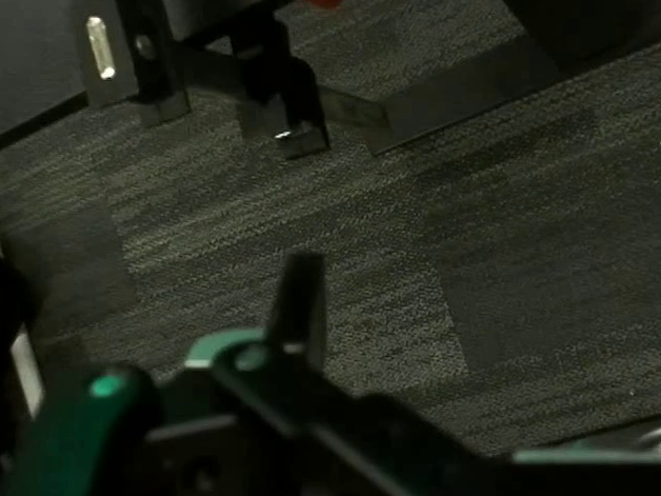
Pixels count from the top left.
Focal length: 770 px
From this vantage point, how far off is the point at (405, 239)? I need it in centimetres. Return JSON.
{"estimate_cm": 111.6}

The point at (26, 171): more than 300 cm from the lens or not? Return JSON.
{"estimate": false}

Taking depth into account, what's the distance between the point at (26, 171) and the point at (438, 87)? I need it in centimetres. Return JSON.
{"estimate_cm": 76.0}

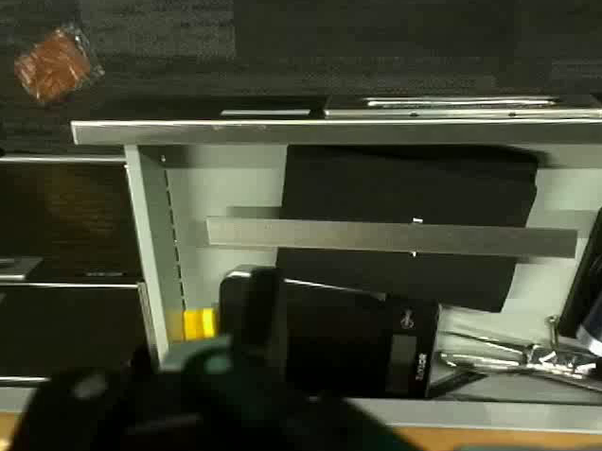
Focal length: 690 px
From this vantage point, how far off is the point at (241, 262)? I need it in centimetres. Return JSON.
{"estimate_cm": 64.8}

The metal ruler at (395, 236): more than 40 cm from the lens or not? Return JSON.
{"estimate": true}

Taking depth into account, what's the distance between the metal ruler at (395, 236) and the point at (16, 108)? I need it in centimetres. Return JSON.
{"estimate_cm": 123.1}

